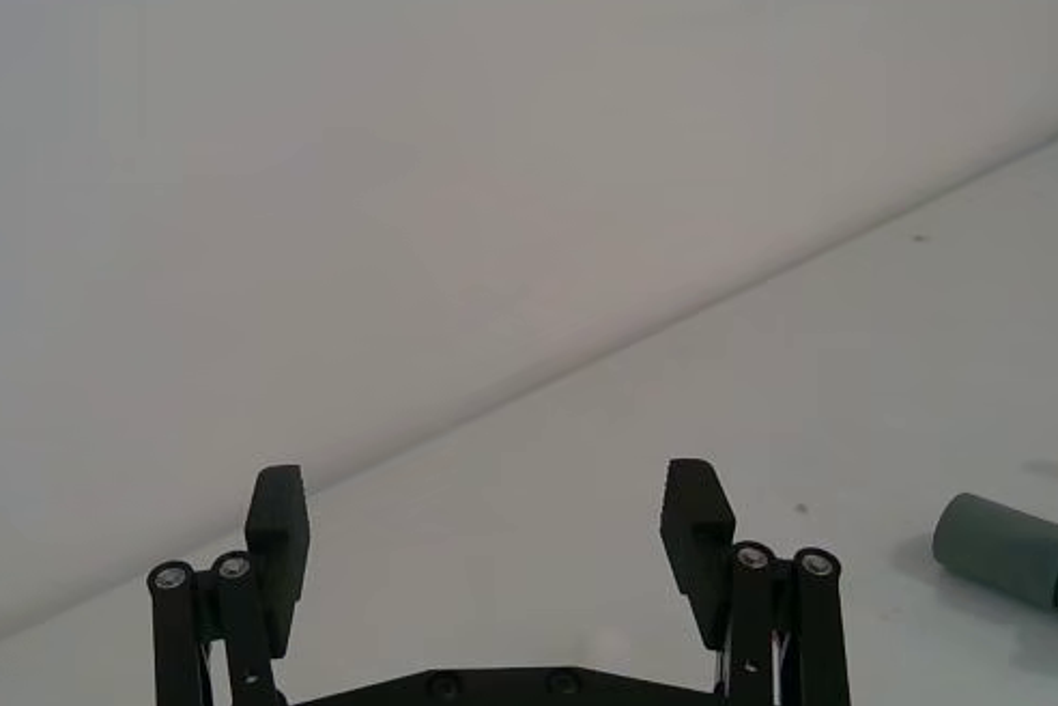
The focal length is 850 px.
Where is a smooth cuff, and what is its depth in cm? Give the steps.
Location: (1003, 543)
Endpoints: (991, 583), (1016, 510)
Apparent size = √((1016 - 991)² + (583 - 510)²) = 77 px
Actual size ≈ 2.6 cm
Depth = focal length · actual size / apparent size = 850 · 2.6 / 77 = 28.7 cm
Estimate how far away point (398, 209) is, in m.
0.395
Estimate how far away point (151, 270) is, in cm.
34.3
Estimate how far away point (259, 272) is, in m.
0.369
